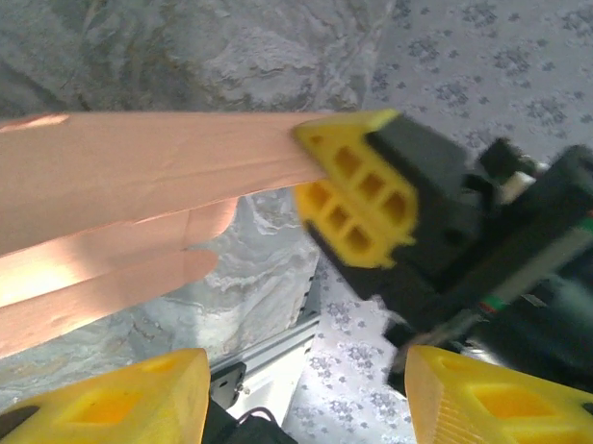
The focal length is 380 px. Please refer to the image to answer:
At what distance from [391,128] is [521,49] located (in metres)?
0.524

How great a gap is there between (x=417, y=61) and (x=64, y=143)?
61.1 cm

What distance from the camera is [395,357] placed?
0.491ft

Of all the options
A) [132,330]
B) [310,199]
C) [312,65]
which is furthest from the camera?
[312,65]

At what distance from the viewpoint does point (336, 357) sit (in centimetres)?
69.2

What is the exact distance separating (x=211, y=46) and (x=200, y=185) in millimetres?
245

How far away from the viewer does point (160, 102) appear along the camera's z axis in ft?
0.941

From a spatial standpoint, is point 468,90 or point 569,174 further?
point 468,90

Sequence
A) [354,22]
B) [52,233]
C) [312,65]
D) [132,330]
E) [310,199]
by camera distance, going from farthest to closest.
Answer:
[354,22] → [312,65] → [132,330] → [310,199] → [52,233]

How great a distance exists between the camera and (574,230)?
9.3cm

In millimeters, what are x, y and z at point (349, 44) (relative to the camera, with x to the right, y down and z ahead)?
(67, -221, 470)

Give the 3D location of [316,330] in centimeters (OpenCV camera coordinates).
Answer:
(3.7, 20.5, 71.4)

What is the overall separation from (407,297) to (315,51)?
1.192ft

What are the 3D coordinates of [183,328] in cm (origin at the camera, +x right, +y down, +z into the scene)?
(-12.0, 11.3, 40.0)

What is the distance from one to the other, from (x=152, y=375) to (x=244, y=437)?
1.179 ft

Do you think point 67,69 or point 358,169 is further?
point 67,69

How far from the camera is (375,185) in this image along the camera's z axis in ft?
0.421

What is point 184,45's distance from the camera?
0.939 ft

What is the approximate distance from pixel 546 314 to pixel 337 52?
413 mm

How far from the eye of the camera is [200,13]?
28.8 centimetres

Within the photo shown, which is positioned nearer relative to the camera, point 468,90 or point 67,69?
point 67,69

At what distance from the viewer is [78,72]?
9.21 inches

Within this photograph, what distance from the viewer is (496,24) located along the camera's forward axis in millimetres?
535
